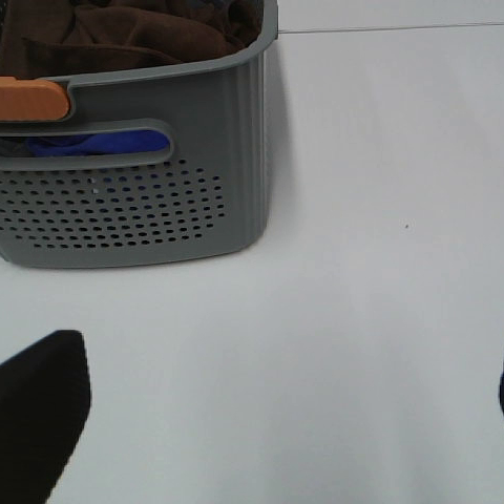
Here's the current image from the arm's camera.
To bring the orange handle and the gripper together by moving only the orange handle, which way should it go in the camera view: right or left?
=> right
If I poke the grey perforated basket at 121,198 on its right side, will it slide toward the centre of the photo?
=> no
